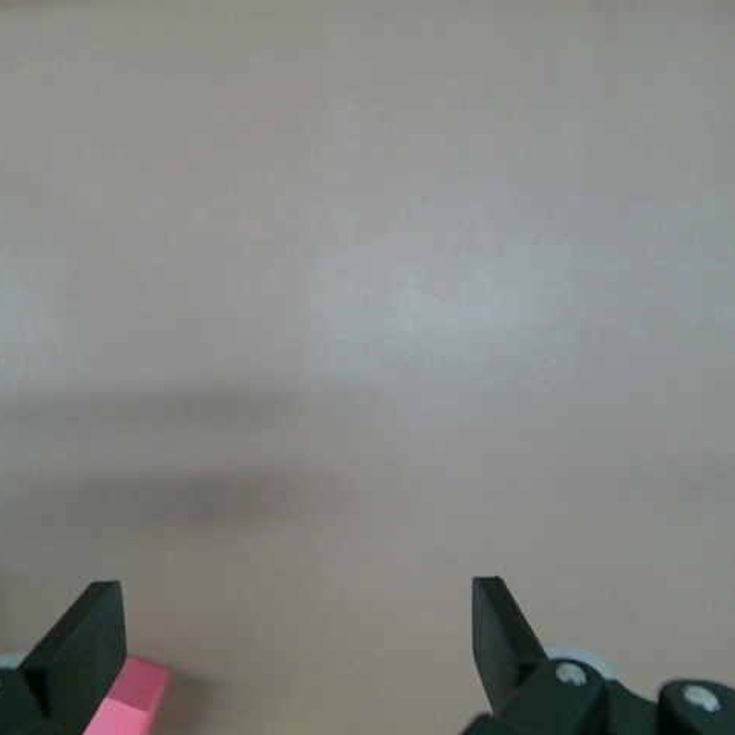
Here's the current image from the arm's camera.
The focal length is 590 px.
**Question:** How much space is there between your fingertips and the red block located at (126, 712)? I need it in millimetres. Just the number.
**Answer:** 382

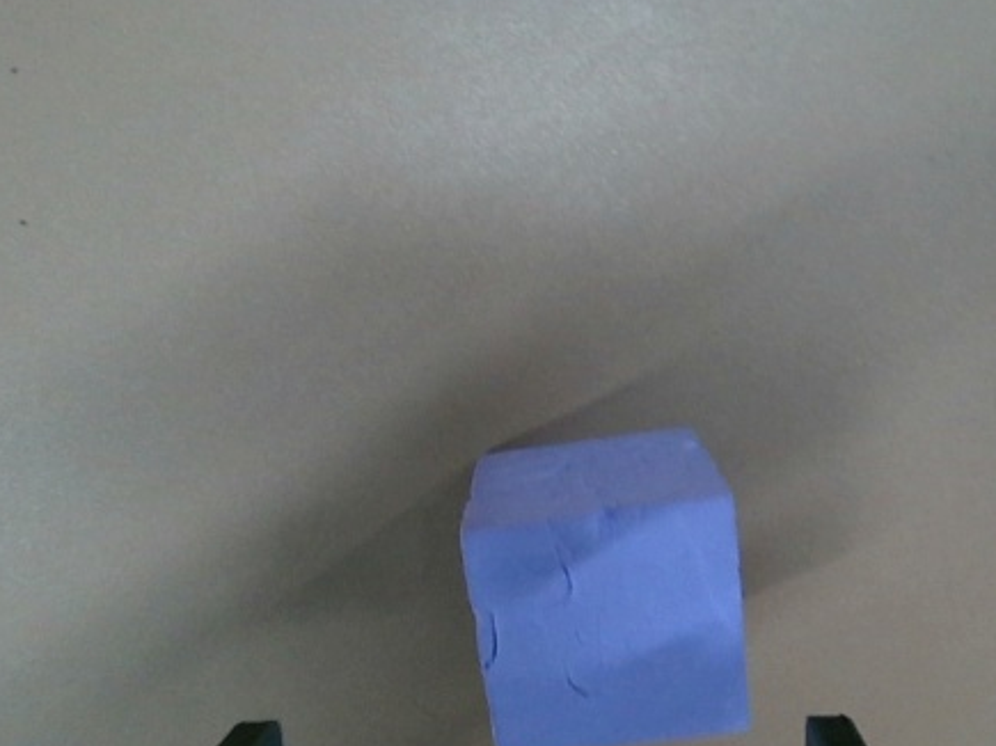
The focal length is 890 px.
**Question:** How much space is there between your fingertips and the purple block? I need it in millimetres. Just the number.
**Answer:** 40

